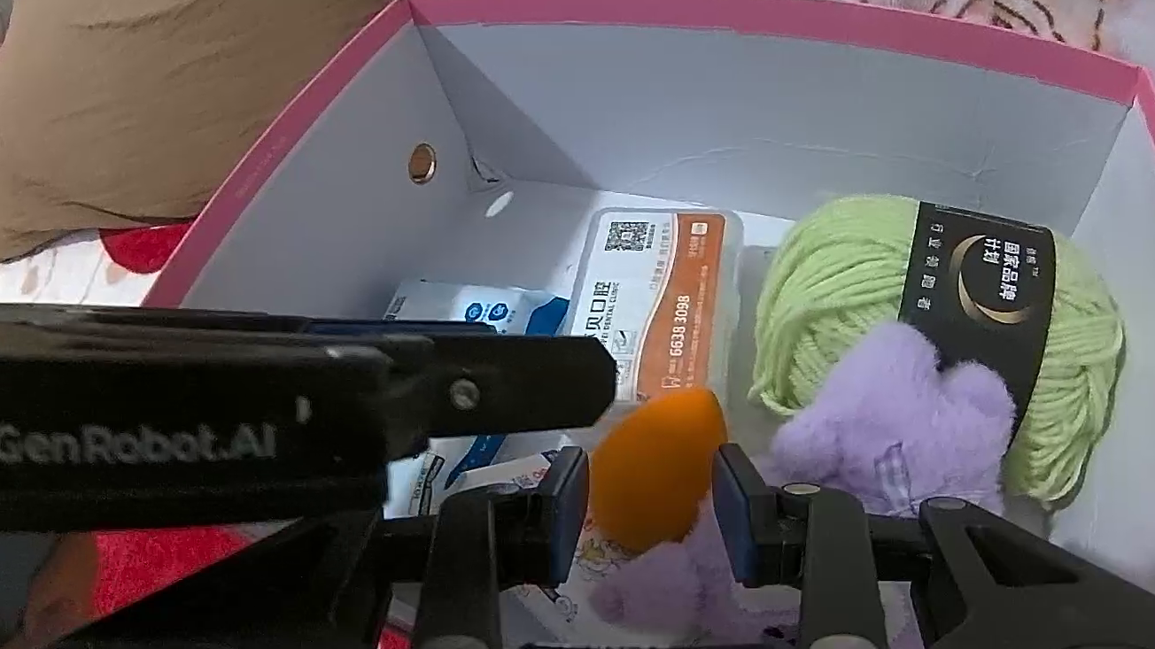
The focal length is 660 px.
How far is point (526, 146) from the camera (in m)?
0.296
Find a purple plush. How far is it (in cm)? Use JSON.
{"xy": [899, 409], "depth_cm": 14.8}
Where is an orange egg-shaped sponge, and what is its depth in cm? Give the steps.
Pixel: (660, 462)
Edges: (622, 550), (679, 389)
Apparent size = sqrt((679 - 622)^2 + (550 - 389)^2) = 171 px
Actual size: about 4.8 cm
Depth = focal length * actual size / apparent size = 660 * 4.8 / 171 = 18.5 cm
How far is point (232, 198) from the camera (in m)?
0.189
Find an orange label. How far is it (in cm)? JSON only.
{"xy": [678, 303], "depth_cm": 22.4}
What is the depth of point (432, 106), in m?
0.277
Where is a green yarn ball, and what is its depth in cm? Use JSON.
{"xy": [828, 285], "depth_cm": 17.7}
